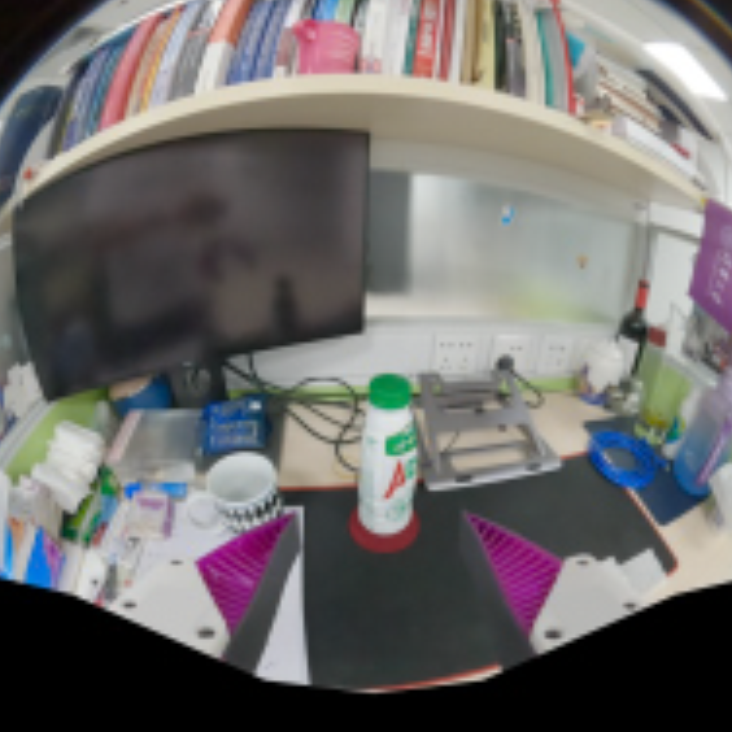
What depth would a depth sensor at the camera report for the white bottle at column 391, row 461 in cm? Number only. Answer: 32.3
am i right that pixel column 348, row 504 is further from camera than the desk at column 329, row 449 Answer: No.
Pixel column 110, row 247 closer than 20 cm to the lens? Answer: No.
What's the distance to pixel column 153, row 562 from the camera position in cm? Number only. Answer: 30.2
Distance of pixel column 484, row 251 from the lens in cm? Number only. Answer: 57.7
